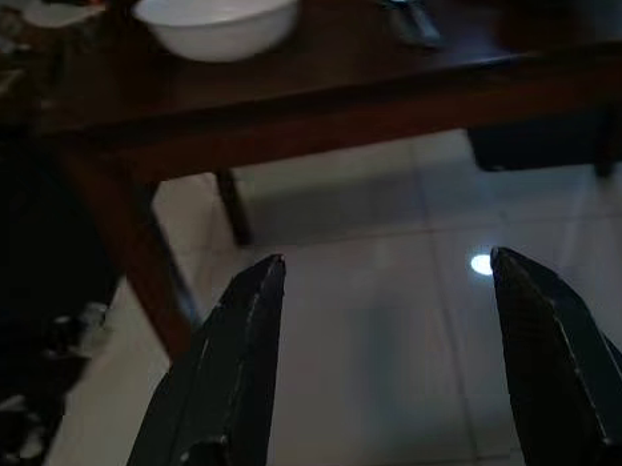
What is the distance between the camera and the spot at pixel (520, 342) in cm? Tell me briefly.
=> Approximately 9.0 centimetres.
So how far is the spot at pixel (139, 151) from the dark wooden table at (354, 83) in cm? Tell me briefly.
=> I'd say 19.3 centimetres.
